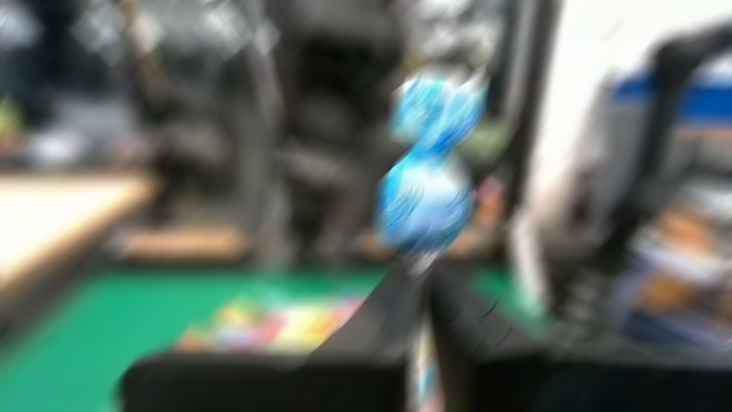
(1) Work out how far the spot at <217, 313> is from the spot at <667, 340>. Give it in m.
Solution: Estimated: 1.109 metres.
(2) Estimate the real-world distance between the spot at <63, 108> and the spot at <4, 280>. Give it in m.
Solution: Somewhere around 1.776 metres.
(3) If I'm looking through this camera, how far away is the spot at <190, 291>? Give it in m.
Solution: I'd estimate 0.586 metres.
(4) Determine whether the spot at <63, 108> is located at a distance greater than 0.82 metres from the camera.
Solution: yes
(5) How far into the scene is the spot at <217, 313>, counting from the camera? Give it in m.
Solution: Depth: 0.538 metres.
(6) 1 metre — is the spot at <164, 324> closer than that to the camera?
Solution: yes
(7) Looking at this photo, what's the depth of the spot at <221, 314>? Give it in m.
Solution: It's roughly 0.524 metres from the lens.
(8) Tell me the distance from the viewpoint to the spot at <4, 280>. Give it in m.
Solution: 0.573 metres, roughly.
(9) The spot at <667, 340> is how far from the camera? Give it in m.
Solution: That's 0.963 metres.
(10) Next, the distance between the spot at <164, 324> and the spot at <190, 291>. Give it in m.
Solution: About 0.082 metres apart.
